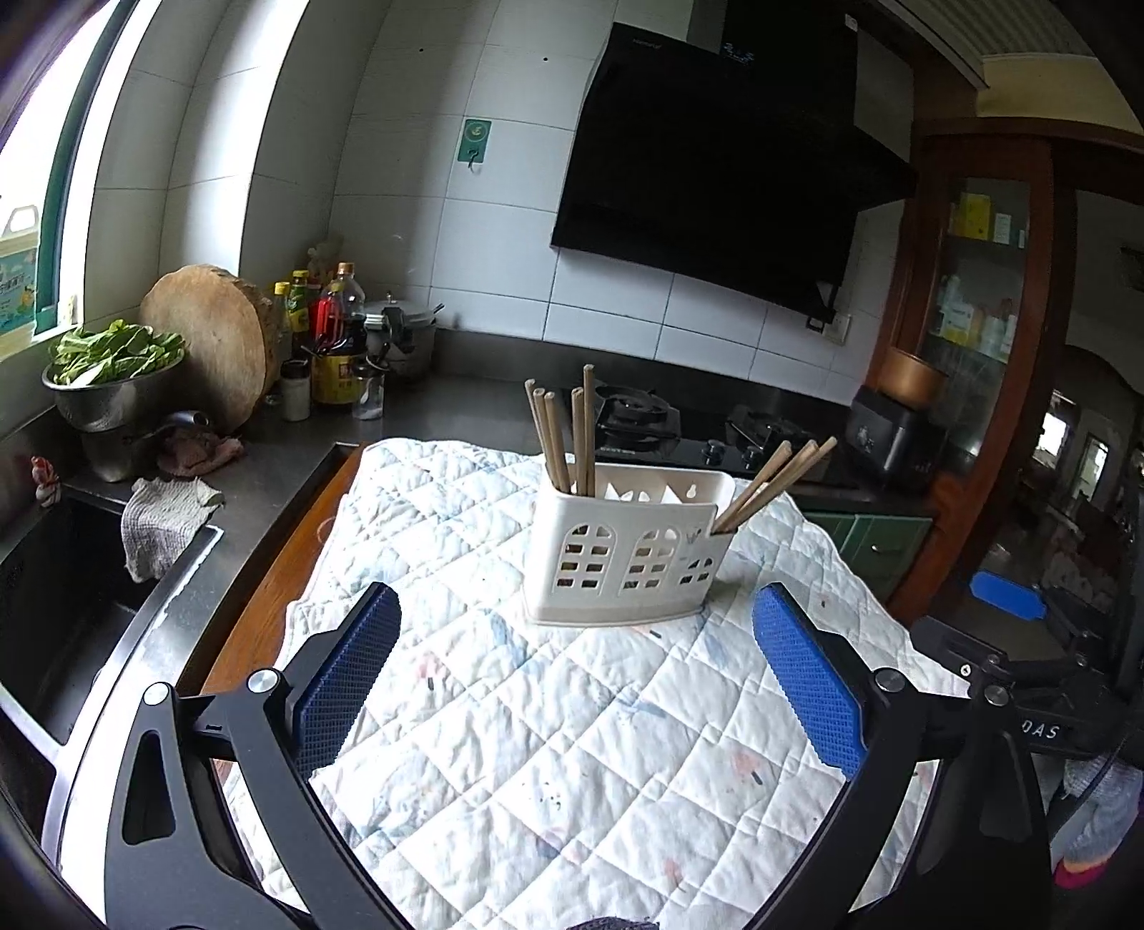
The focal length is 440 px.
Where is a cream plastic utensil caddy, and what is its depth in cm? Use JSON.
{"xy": [609, 560], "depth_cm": 38.1}
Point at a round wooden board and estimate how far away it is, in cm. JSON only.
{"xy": [224, 317], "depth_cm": 51.1}
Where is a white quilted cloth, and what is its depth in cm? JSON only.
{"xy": [522, 776], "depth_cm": 25.3}
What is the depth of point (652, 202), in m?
1.000
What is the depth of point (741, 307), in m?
1.239
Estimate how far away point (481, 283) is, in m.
1.119
